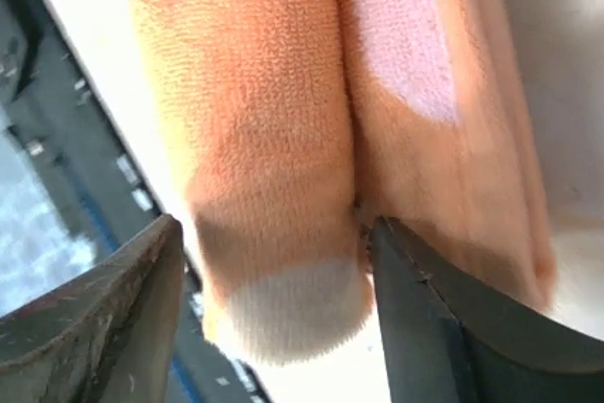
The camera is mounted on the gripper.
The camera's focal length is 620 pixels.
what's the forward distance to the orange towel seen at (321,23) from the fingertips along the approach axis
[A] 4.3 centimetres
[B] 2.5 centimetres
B

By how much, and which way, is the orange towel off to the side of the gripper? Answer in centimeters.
0.9 centimetres to the right

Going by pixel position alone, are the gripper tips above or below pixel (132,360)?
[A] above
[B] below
A

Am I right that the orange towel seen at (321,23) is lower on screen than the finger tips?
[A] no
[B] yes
A

